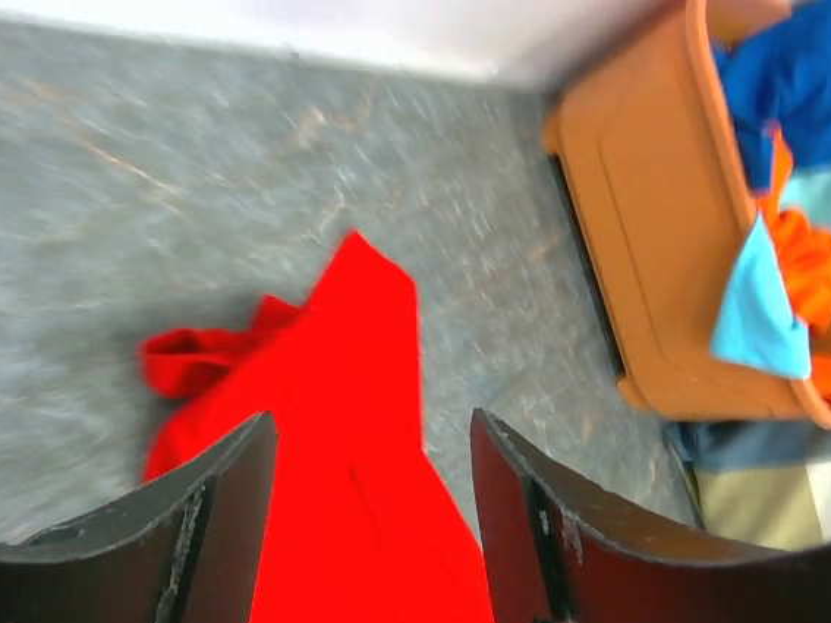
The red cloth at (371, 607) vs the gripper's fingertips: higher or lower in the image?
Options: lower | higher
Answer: lower
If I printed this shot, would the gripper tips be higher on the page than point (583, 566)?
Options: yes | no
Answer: yes
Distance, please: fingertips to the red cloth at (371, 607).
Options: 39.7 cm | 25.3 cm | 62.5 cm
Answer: 25.3 cm
